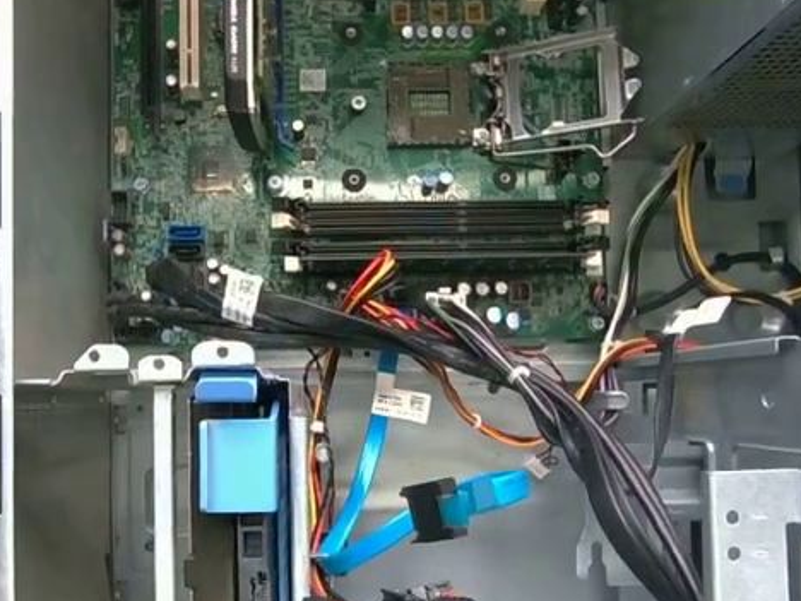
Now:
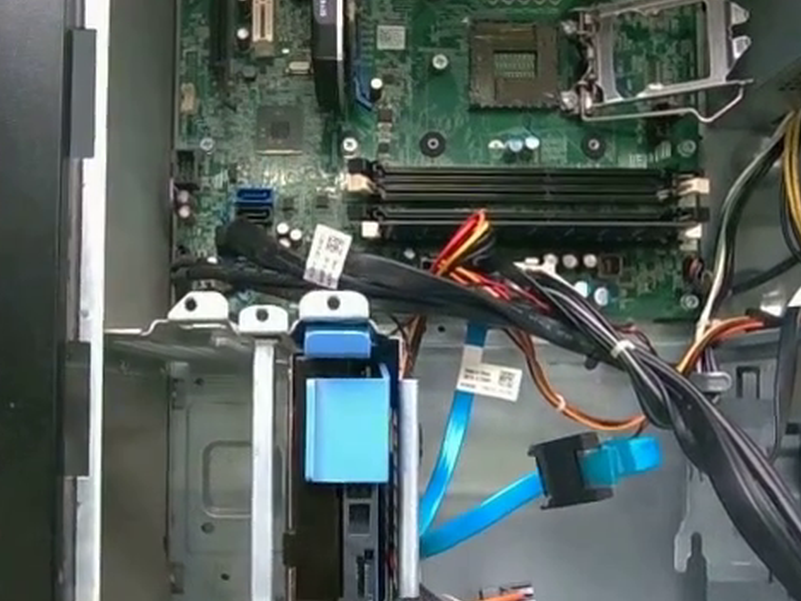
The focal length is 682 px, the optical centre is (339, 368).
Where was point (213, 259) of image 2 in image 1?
[146, 294]
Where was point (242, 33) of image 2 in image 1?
[170, 79]
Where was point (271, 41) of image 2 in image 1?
[198, 87]
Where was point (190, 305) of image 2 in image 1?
[94, 357]
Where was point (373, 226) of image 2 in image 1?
[295, 261]
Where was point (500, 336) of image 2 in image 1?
[413, 361]
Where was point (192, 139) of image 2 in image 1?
[127, 179]
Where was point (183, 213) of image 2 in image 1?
[118, 250]
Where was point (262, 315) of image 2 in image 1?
[159, 364]
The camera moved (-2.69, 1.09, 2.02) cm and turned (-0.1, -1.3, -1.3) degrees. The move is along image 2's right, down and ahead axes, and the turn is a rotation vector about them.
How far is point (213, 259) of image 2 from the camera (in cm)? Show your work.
Match in image 1: (146, 294)
Lens distortion: small
Corrected for the turn = (146, 294) rotated by (0.1, 1.3, 1.3) degrees = (164, 289)
Shift in x = 164 - 213 = -49 px
Pixels from centre = 164 - 339 = -175 px
Depth = (focal length * move right - pixels from centre * move ahead) / shift = (682 * (-2.69) - (-175) * 2.02) / (-49) = (-1834.58 - (-353.5)) / (-49) = -1481.08 / (-49) = 30.2 cm
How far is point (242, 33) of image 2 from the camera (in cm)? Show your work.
Match in image 1: (170, 79)
Lens distortion: small
Corrected for the turn = (170, 79) rotated by (0.1, 1.3, 1.3) degrees = (193, 76)
Shift in x = 193 - 242 = -49 px
Pixels from centre = 193 - 339 = -146 px
Depth = (focal length * move right - pixels from centre * move ahead) / shift = (682 * (-2.69) - (-146) * 2.02) / (-49) = (-1834.58 - (-294.92)) / (-49) = -1539.66 / (-49) = 31.4 cm
